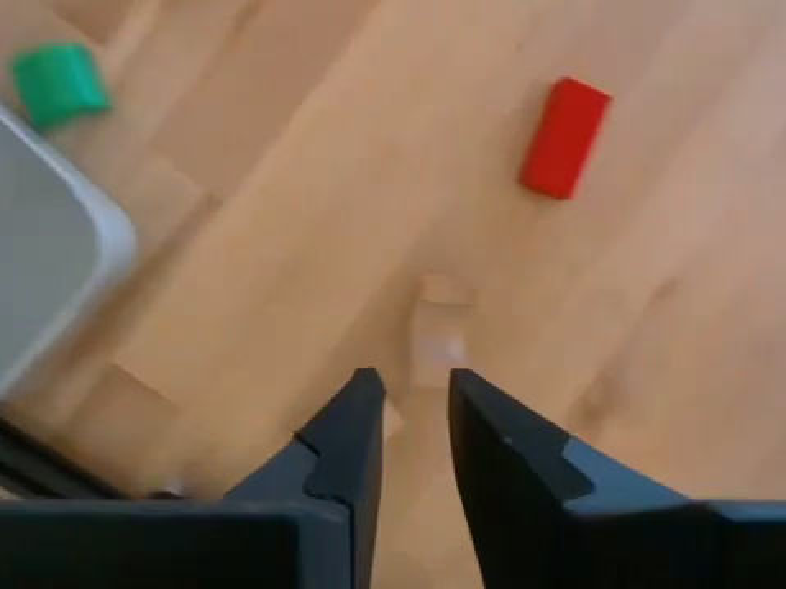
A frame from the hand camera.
To bring the green block at pixel 61,87 to the red block at pixel 575,109, should the robot move it toward the left or the right side of the image?
right
Would the gripper, opening to 8cm, be too small for the green block at pixel 61,87? (yes/no)
no
Would a finger opening of 7cm be too small for the red block at pixel 575,109? (yes/no)
no
